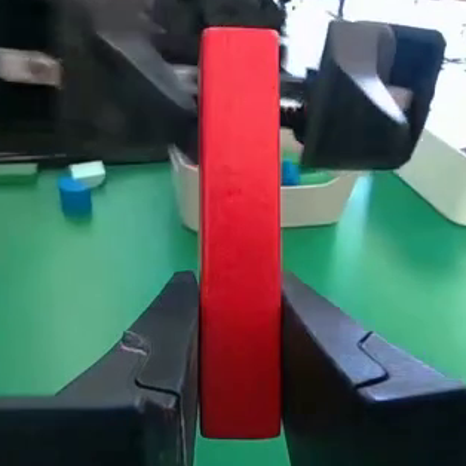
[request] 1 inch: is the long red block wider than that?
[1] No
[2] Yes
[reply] 1
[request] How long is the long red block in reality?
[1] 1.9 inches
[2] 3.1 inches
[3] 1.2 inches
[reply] 2
